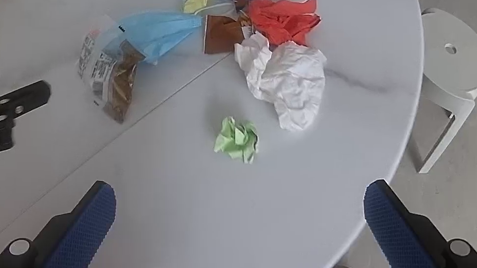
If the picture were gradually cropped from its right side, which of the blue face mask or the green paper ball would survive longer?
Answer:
The blue face mask.
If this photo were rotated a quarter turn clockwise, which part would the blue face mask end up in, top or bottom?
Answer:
Top.
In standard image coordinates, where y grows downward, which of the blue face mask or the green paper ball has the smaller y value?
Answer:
The blue face mask.
